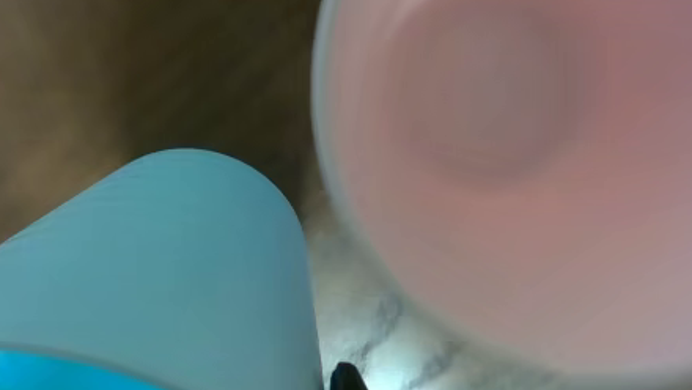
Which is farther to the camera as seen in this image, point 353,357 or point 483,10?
point 353,357

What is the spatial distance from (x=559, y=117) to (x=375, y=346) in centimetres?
8.7

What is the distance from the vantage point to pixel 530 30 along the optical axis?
141 millimetres

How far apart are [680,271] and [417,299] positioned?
7.5 centimetres

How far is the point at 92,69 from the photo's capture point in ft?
0.49

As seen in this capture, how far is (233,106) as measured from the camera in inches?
5.87

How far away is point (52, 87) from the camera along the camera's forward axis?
15.1cm

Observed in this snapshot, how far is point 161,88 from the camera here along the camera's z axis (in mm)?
149

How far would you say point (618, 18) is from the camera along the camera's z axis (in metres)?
0.14

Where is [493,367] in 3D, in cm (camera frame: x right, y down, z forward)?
(4.6, 5.4, 16.0)

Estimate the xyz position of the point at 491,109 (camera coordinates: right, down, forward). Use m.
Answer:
(0.040, -0.024, 0.146)

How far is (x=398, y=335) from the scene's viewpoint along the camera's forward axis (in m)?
0.16

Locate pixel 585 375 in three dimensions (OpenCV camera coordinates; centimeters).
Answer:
(7.4, 5.6, 15.9)

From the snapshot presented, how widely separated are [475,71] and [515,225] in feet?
0.15

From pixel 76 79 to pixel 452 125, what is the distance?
0.368 feet

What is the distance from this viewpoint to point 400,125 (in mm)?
147

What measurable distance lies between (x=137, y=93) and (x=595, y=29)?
0.423 ft

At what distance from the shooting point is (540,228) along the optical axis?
151 millimetres

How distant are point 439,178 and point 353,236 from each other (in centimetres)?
3.1
